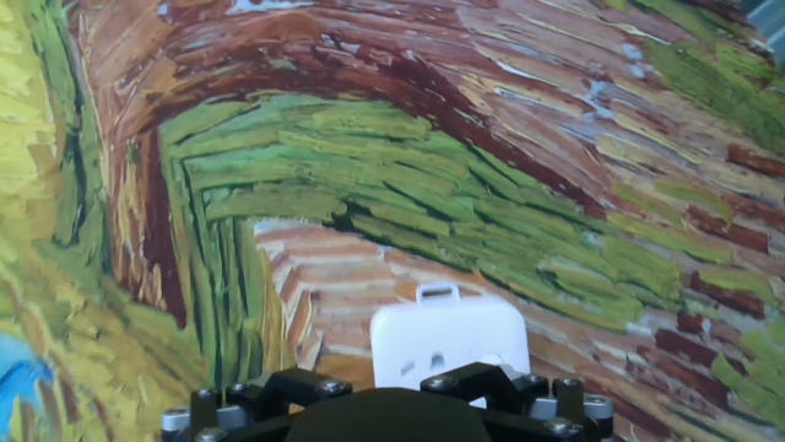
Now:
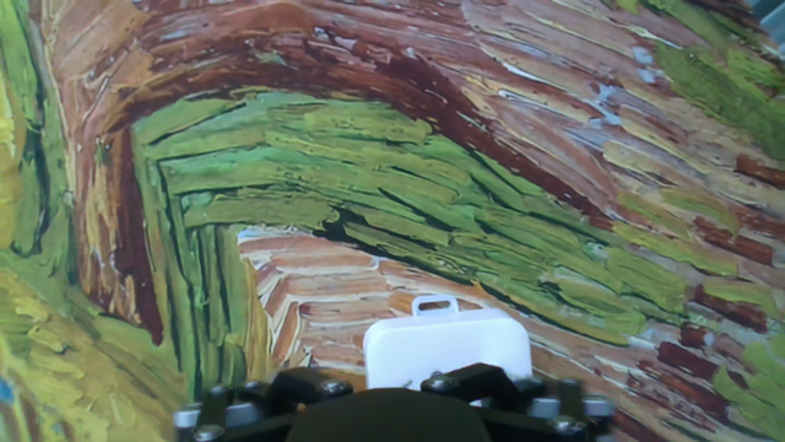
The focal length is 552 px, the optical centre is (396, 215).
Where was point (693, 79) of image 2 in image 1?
[682, 73]
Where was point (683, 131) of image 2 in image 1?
[674, 123]
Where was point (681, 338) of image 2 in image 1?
[678, 324]
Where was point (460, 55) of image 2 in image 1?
[456, 56]
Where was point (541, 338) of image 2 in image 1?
[539, 324]
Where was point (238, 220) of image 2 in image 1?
[254, 212]
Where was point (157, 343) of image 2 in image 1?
[181, 328]
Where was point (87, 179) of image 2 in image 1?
[119, 177]
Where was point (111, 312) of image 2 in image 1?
[140, 299]
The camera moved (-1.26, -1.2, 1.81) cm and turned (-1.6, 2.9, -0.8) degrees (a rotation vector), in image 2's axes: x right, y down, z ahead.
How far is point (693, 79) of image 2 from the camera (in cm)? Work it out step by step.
Same point in image 1: (682, 73)
Lens distortion: small
Corrected for the turn = (682, 73) rotated by (1.6, -2.9, 0.8) degrees = (651, 64)
Disparity in x = 651 − 693 = -42 px
Pixels from centre = 651 − 396 = 255 px
Depth = (focal length × move right − pixels from centre × move ahead) / disparity = (552 × (-1.26) − 255 × 1.81) / (-42) = (-695.52 − 461.55) / (-42) = -1157.07 / (-42) = 27.5 cm
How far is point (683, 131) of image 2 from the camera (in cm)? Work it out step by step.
Same point in image 1: (674, 123)
Lens distortion: small
Corrected for the turn = (674, 123) rotated by (1.6, -2.9, 0.8) degrees = (642, 113)
Disparity in x = 642 − 683 = -41 px
Pixels from centre = 642 − 396 = 246 px
Depth = (focal length × move right − pixels from centre × move ahead) / disparity = (552 × (-1.26) − 246 × 1.81) / (-41) = (-695.52 − 445.26) / (-41) = -1140.78 / (-41) = 27.8 cm
